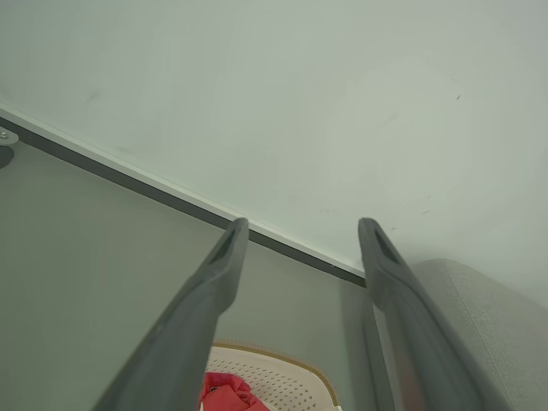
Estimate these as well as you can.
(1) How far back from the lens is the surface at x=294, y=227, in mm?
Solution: roughly 742 mm
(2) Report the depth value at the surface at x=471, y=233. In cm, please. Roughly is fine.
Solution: roughly 72 cm
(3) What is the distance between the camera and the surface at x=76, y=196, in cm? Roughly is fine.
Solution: roughly 61 cm
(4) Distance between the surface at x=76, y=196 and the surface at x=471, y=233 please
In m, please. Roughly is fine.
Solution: roughly 1.00 m
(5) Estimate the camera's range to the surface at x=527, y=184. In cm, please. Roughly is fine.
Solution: roughly 62 cm
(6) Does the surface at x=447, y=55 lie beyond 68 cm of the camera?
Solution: no
